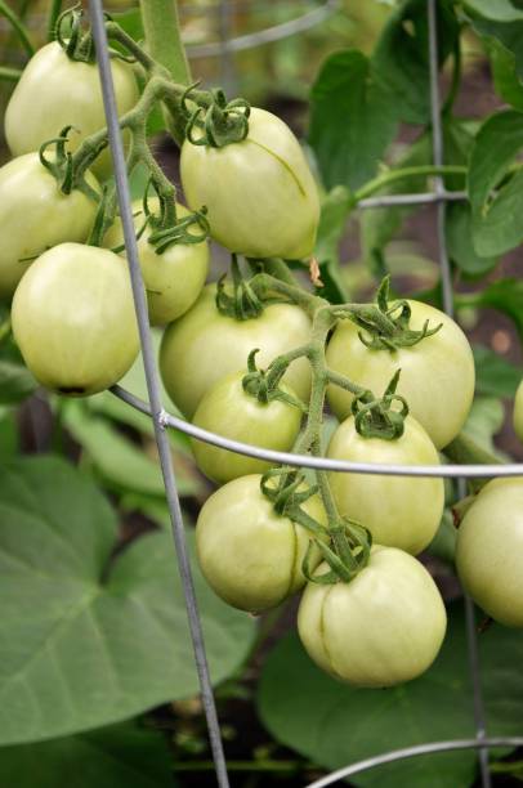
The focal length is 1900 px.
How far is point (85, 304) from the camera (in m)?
0.68
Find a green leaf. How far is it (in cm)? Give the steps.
Pixel: (349, 120)
Edges: (349, 49), (351, 188)
Apparent size = √((351 - 349)² + (188 - 49)²) = 139 px
True size ≈ 7.5 cm
Depth = focal length × true size / apparent size = 1900 × 7.5 / 139 = 102.5 cm
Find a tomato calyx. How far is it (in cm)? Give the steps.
Pixel: (385, 322)
Edges: (336, 308), (432, 335)
Apparent size = √((432 - 336)² + (335 - 308)²) = 100 px
True size ≈ 3.7 cm
Depth = focal length × true size / apparent size = 1900 × 3.7 / 100 = 70.3 cm
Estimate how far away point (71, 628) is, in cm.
99.7
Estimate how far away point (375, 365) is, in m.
0.70
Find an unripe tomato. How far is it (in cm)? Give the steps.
Pixel: (76, 319)
Edges: (72, 243), (80, 394)
Apparent size = √((80 - 72)² + (394 - 243)²) = 151 px
True size ≈ 5.4 cm
Depth = focal length × true size / apparent size = 1900 × 5.4 / 151 = 67.9 cm
